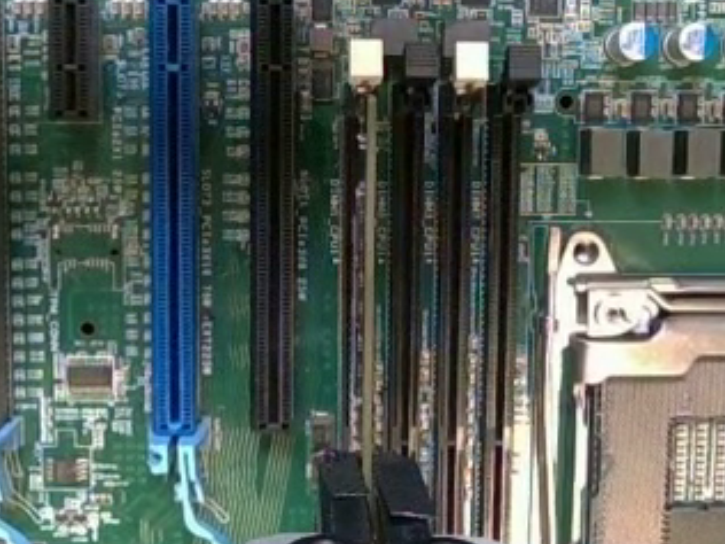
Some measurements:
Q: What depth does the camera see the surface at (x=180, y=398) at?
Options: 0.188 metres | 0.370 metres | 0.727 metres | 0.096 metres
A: 0.188 metres
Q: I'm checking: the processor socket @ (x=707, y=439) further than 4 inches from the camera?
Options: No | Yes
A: Yes
